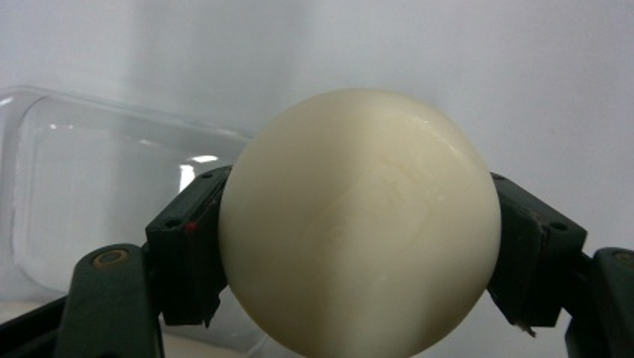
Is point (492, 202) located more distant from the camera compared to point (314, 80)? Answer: No.
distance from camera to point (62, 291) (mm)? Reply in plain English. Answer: The z-distance from the camera to point (62, 291) is 162 millimeters.
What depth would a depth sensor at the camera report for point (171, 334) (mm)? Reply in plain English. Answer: From the look of it, point (171, 334) is 160 millimeters from the camera.
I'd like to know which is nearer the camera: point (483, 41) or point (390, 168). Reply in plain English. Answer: Between point (483, 41) and point (390, 168), the one closer to the camera is point (390, 168).
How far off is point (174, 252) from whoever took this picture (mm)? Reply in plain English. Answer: Measured from the camera, point (174, 252) is 68 millimeters away.
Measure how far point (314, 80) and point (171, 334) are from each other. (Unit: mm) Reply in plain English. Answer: The 3D distance between point (314, 80) and point (171, 334) comes to 141 millimeters.
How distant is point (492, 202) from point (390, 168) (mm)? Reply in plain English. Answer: Measured point to point, point (390, 168) and point (492, 202) are 26 millimeters apart.
